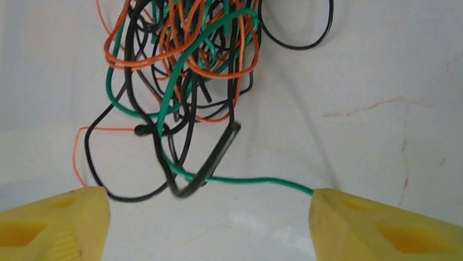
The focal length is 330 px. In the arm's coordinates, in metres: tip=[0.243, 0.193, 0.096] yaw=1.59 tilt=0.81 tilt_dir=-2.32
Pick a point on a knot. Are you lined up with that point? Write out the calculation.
Knot: pixel (190, 45)
Where the gripper would land, going straight down: (311, 163)
Offset right in the image ~ -0.038 m
Offset up in the image ~ 0.056 m
Image right, in the arm's axes = (cos(yaw), sin(yaw)) = (cos(1.59), sin(1.59)) = (-0.019, 1.000)
Image up, in the arm's axes = (-sin(yaw), cos(yaw)) = (-1.000, -0.019)
Move = offset right * image right + offset up * image up = -0.038 * (-0.019, 1.000) + 0.056 * (-1.000, -0.019) = (-0.055, -0.039) m
New position = tip + move = (0.243, 0.193) + (-0.055, -0.039) = (0.188, 0.154) m
Distance to move = sqrt((-0.055)**2 + (-0.039)**2) = 0.067 m
Lined up (within 0.02 m)? 0.067 >= 0.02, so no
